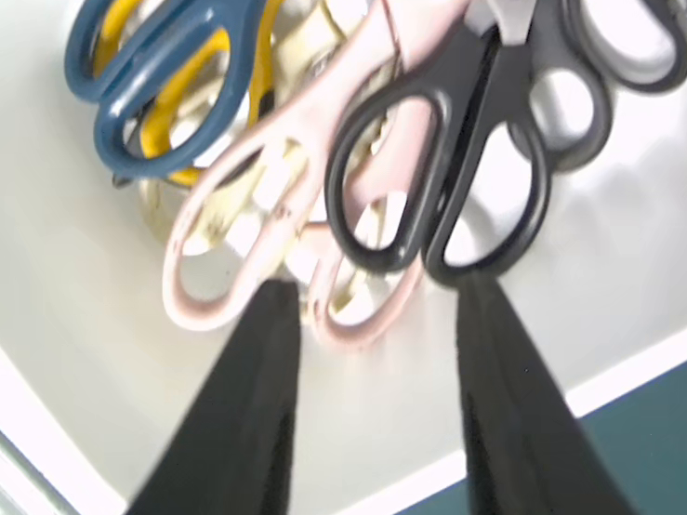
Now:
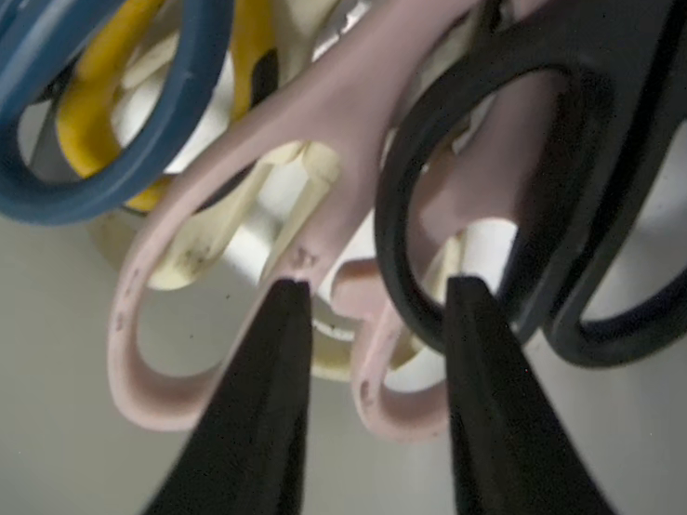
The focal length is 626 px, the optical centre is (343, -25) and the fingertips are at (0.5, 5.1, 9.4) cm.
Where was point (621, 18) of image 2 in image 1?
[456, 72]
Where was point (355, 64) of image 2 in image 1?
[318, 93]
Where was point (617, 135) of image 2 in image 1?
[453, 136]
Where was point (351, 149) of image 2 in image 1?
[314, 145]
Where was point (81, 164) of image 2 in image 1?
[151, 153]
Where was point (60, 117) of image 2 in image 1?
[143, 128]
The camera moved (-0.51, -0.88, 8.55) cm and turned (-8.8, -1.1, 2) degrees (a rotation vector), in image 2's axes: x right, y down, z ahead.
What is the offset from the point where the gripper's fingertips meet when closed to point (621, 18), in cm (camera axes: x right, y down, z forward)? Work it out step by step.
In image 1: (456, 72)
Lens distortion: small
Without the rotation = (456, 72) rotated by (8.8, 1.1, -2) degrees = (469, -29)
Disparity in x = 469 - 621 = -152 px
Pixels from centre = 469 - 343 = 126 px
Depth = (focal length * move right - pixels from centre * move ahead) / disparity = (626 * (-0.51) - 126 * 8.55) / (-152) = (-319.26 - 1077.3) / (-152) = -1396.56 / (-152) = 9.2 cm
Right of the camera = (x - centre x) * depth / focal length = (621 - 343) * 9.2 / 626 = 4.1 cm
Down from the camera = (y - centre y) * depth / focal length = (18 - (-25)) * 9.2 / 626 = 0.6 cm
Offset = (right, down, depth) - fingertips = (4.1, 0.6, 9.2) - (0.5, 5.1, 9.4) = (3.6, -4.5, -0.2) cm
Would closing now pinch that exact spot? no
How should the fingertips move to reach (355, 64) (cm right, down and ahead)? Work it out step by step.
In image 1: (318, 93)
Lens distortion: small, but non-square pixels can throw off triangulation
Depth ~ 8.9 cm
Right of the camera = (x - centre x) * depth / focal length = (355 - 343) * 8.9 / 626 = 0.2 cm
Down from the camera = (y - centre y) * depth / focal length = (64 - (-25)) * 8.9 / 626 = 1.3 cm
Offset = (right, down, depth) - fingertips = (0.2, 1.3, 8.9) - (0.5, 5.1, 9.4) = (-0.3, -3.8, -0.5) cm
Would closing now pinch that exact spot? no
